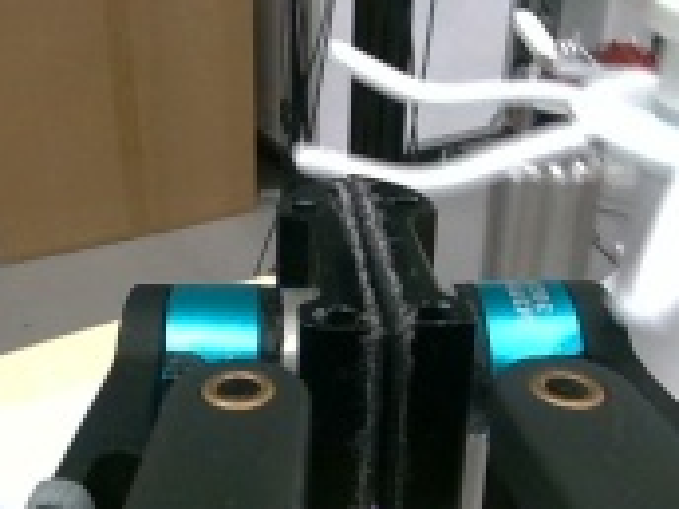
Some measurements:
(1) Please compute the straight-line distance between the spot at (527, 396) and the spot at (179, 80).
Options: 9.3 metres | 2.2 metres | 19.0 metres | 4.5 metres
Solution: 2.2 metres
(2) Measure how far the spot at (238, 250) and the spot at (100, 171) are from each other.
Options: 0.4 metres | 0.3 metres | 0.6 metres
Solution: 0.4 metres
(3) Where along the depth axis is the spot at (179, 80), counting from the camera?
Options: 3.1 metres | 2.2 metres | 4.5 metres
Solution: 2.2 metres
